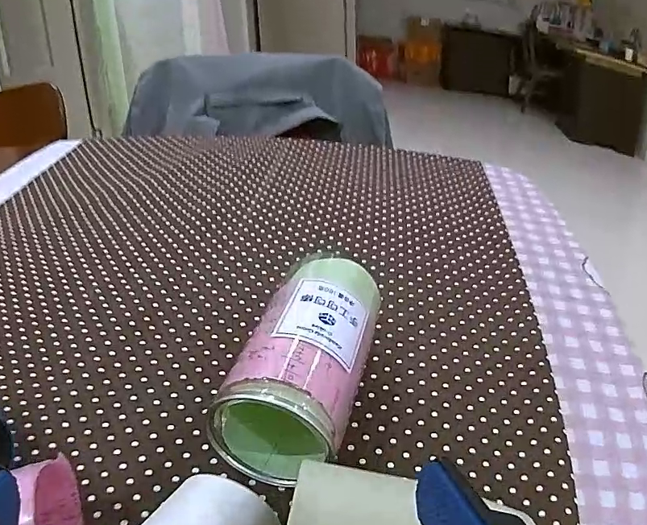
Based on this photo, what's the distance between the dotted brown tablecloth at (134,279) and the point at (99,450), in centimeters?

The distance from the dotted brown tablecloth at (134,279) to the point at (99,450) is 17.9 cm.

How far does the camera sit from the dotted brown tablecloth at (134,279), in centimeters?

The range from the camera to the dotted brown tablecloth at (134,279) is 39.8 cm.

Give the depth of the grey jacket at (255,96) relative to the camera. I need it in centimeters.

The grey jacket at (255,96) is at a depth of 91.3 cm.

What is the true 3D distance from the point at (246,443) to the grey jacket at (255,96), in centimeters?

The distance of the point at (246,443) from the grey jacket at (255,96) is about 79.4 cm.

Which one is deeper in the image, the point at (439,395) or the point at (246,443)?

Of the point at (246,443) and the point at (439,395), the camera is farther from the point at (439,395).

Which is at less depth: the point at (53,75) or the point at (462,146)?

Comparing the point at (53,75) with the point at (462,146), the nearer to the camera is the point at (53,75).

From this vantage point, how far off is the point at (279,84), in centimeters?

In this image, the depth of the point at (279,84) is roughly 91.1 cm.

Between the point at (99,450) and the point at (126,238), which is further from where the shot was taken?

Between the point at (126,238) and the point at (99,450), the object deeper in the scene is the point at (126,238).

